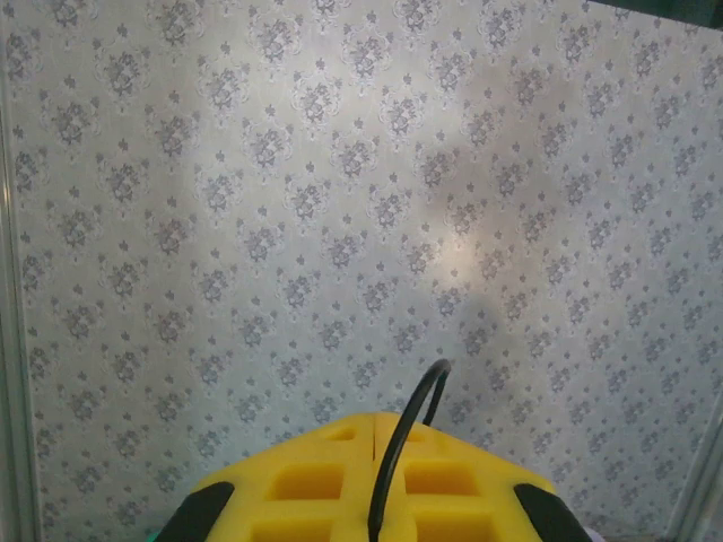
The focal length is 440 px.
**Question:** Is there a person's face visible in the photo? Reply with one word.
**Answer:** No

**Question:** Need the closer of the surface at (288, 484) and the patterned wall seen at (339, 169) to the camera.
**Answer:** The surface at (288, 484)

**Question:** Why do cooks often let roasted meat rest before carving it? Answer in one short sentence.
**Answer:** Resting helps the meat keep more of its juices when it is cut.

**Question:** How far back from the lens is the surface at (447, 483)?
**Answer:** 73 millimetres

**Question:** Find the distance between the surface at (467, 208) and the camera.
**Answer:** 649 millimetres

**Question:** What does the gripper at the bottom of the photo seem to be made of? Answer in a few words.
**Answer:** Mostly molded or printed plastic

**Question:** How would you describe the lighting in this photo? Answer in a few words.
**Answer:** Dim and uneven, with bright patches

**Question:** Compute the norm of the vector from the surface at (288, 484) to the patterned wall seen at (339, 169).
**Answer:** 557 millimetres

